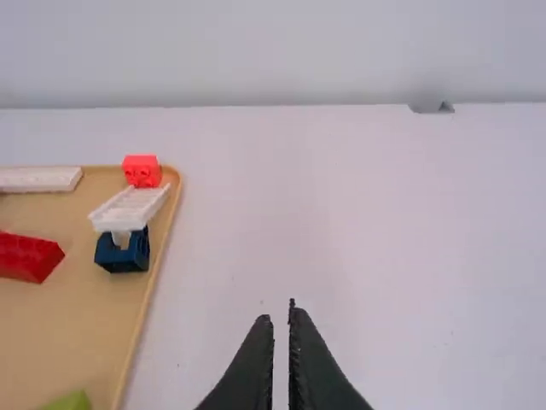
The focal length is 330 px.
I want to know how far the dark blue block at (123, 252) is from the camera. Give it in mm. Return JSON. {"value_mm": 263}
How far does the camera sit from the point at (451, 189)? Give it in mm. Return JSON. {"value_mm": 371}
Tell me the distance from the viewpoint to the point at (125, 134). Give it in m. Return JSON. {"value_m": 0.457}
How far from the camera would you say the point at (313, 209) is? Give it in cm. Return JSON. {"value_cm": 34.7}
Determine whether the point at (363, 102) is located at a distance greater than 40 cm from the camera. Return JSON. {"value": true}
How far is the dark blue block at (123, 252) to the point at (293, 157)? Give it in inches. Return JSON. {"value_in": 9.0}
